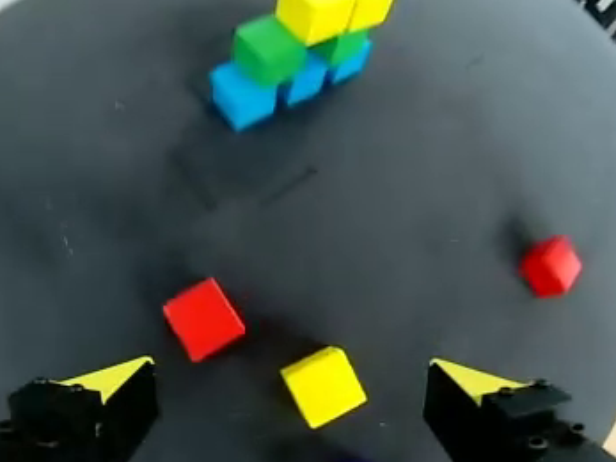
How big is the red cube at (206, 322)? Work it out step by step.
True size ≈ 3.2 cm
Edge pixels: (186, 290), (221, 347)
Apparent size = sqrt((221 - 186)^2 + (347 - 290)^2) = 67 px
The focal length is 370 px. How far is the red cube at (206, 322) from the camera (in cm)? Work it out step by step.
Depth = focal length * true size / apparent size = 370 * 3.2 / 67 = 17.7 cm
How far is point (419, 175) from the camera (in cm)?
24.1
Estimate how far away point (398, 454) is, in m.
0.183
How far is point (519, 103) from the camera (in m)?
0.284
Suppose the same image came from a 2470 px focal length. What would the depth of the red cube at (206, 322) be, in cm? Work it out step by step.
Depth = focal length * true size / apparent size = 2470 * 3.2 / 67 = 118.0 cm
